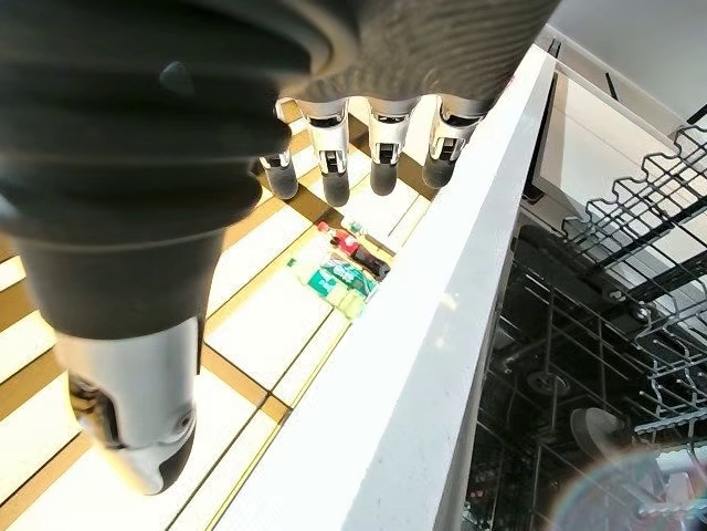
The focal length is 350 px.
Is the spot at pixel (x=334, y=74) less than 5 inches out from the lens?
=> Yep.
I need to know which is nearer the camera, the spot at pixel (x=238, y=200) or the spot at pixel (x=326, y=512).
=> The spot at pixel (x=238, y=200), by the look of it.
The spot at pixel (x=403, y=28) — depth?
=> Somewhere near 2.7 inches.
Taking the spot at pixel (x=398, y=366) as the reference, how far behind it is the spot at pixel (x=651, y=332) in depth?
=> Just about 7.4 inches.
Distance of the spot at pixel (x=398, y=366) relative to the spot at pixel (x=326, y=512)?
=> That's roughly 3.2 inches.
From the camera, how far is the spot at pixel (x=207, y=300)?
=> Looks like 2.8 inches.
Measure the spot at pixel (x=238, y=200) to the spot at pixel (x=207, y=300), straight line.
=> approx 0.8 inches
